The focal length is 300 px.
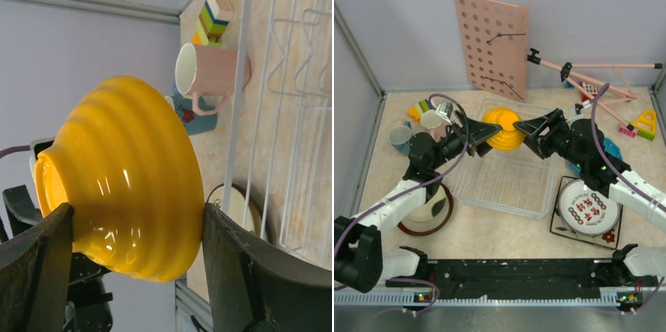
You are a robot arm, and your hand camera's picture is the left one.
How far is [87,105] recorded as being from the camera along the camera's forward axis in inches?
5.81

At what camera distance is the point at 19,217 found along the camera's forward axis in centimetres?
22.7

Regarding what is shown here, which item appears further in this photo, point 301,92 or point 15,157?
point 15,157

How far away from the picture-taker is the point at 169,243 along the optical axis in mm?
138

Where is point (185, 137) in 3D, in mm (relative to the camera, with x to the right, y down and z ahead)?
(9, -13, 137)

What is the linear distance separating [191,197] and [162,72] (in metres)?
0.743

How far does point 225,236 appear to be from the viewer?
0.338ft

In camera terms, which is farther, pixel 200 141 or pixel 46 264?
pixel 200 141

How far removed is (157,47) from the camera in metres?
0.822

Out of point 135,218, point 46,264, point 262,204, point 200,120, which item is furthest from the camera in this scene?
point 200,120

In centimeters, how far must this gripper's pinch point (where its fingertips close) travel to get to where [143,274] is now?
3.4

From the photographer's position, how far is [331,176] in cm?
38.2

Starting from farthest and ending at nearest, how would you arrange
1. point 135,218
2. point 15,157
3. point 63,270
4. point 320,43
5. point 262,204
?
1. point 15,157
2. point 262,204
3. point 320,43
4. point 135,218
5. point 63,270

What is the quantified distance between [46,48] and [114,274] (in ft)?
1.936

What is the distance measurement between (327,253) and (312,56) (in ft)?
0.845

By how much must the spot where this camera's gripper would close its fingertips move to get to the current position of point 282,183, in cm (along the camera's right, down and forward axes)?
(18.6, 0.5, 31.2)

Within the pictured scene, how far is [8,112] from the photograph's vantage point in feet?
2.223

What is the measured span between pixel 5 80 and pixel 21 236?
0.704 meters

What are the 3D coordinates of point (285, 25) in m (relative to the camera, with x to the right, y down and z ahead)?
(0.176, -0.208, 0.450)

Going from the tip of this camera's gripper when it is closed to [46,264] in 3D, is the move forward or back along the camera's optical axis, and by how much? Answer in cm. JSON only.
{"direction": "back", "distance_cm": 5.8}

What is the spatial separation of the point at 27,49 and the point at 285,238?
686mm

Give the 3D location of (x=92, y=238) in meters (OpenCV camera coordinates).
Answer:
(-0.034, 0.034, 0.138)

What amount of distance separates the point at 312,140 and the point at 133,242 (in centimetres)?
34.9

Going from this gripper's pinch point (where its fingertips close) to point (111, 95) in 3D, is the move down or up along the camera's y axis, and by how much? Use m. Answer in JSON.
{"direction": "up", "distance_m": 0.055}

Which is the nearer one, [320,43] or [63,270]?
[63,270]

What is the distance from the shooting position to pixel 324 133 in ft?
1.280

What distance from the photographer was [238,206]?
535mm
